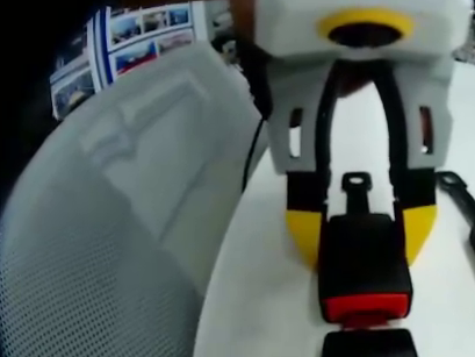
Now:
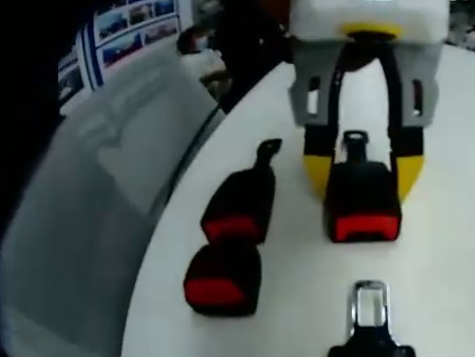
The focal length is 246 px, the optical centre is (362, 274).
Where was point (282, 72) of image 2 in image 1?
hidden
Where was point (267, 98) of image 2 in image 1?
hidden
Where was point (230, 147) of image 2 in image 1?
hidden
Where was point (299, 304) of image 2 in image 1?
out of view
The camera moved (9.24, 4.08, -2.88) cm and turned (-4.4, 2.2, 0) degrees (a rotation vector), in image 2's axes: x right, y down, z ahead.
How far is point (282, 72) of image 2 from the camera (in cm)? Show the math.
In image 1: hidden, so can't triangulate
Estimated depth: about 43.5 cm
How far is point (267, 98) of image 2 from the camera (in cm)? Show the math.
In image 1: hidden, so can't triangulate
Estimated depth: about 33.5 cm
